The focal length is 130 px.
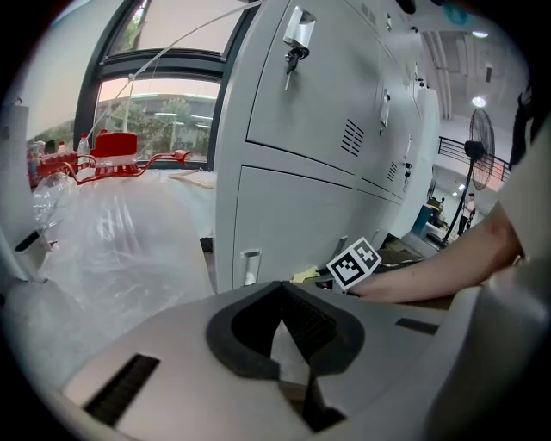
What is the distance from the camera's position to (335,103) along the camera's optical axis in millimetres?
171

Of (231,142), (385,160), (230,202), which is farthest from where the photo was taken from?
(385,160)

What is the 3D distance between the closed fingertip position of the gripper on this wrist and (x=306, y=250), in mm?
207

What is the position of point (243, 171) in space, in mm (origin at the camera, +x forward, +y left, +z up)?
(166, 45, 63)

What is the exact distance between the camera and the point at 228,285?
9.86 inches

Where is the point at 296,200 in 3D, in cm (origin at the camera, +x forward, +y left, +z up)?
(22.7, -3.5, 3.3)

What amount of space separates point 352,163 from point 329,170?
0.08 meters

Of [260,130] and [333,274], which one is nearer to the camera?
[260,130]

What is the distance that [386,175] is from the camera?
348mm

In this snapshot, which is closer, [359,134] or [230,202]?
[230,202]

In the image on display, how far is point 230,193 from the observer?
17.1cm

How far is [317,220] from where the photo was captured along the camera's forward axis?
10.90 inches

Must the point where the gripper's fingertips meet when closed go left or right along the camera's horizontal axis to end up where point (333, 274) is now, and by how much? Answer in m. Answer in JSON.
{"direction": "right", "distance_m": 0.109}

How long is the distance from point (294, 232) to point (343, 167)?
0.17m

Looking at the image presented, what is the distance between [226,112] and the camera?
0.12 m

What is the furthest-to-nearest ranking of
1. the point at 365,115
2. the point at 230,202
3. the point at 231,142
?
the point at 365,115 > the point at 230,202 > the point at 231,142

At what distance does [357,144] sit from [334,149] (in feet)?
0.26

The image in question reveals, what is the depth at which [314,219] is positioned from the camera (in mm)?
271

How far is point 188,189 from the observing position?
48.0 centimetres

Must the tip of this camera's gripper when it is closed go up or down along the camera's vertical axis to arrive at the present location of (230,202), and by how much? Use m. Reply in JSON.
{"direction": "up", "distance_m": 0.076}

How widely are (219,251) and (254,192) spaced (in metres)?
0.11

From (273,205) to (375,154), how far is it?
31.6cm

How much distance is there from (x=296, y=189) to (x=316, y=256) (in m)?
0.21

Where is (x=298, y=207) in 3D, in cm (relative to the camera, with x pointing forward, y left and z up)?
(23.6, -4.0, 2.2)

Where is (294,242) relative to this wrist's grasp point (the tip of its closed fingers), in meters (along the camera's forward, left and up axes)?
(0.164, -0.029, 0.003)

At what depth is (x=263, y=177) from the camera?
0.18m

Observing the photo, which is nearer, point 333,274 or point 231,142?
point 231,142
